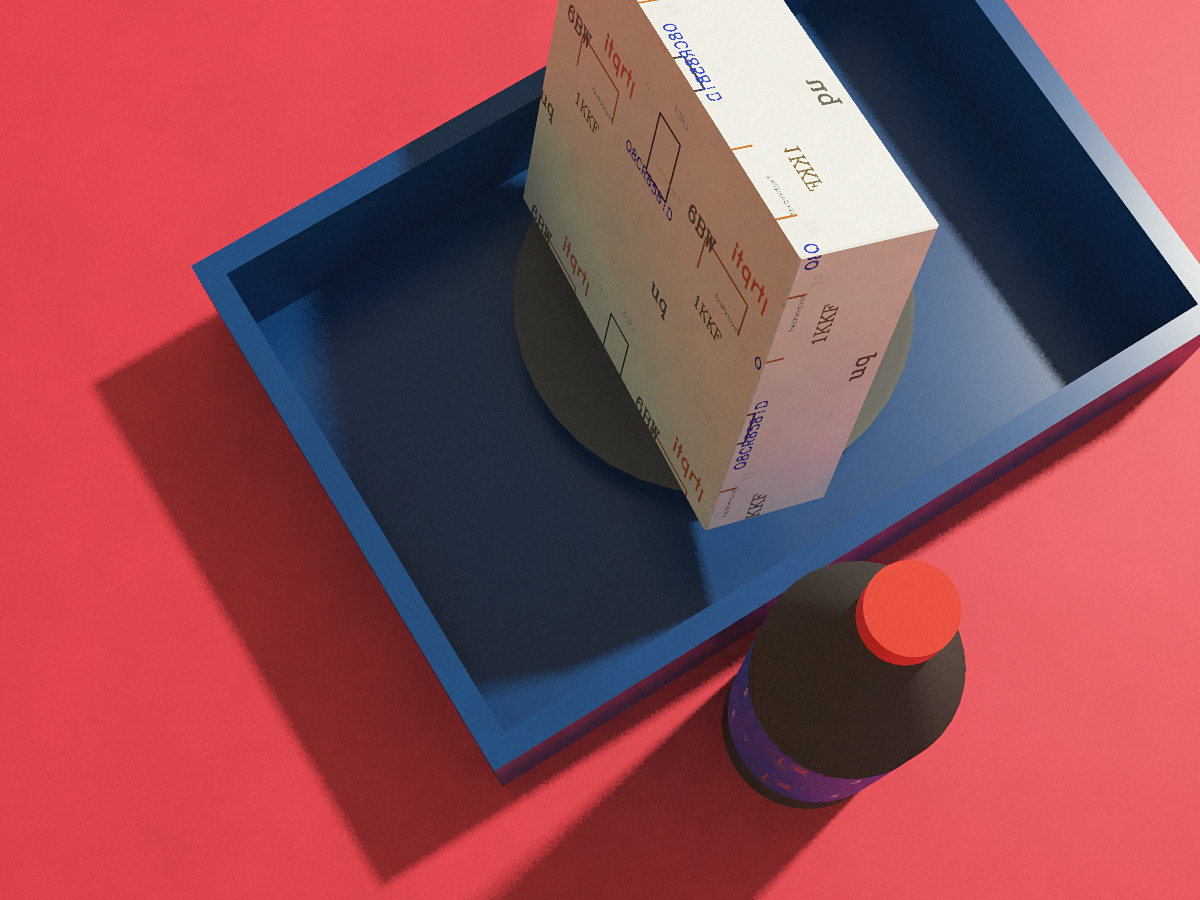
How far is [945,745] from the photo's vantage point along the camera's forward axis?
2.893 ft

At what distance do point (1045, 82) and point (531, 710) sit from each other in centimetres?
36.8

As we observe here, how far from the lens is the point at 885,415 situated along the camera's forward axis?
918 millimetres

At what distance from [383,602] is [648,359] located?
0.583 feet

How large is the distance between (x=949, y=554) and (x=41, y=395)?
1.422 ft

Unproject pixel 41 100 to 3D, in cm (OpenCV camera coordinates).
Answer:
(-27.5, -17.2, 96.0)

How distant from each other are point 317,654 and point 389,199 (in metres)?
0.210

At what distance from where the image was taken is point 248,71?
96.4 centimetres

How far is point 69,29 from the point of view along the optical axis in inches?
38.17

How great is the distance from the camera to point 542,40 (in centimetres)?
96.9

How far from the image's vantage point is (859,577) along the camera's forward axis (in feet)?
2.252

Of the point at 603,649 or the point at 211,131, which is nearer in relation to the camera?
the point at 603,649

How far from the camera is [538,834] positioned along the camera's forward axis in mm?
871

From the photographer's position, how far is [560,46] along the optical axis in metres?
0.830

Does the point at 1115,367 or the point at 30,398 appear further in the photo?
the point at 30,398

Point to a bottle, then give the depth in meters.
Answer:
(846,681), 0.655 meters

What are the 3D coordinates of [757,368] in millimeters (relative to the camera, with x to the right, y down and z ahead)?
(59, -31, 732)

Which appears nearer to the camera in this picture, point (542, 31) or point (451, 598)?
point (451, 598)
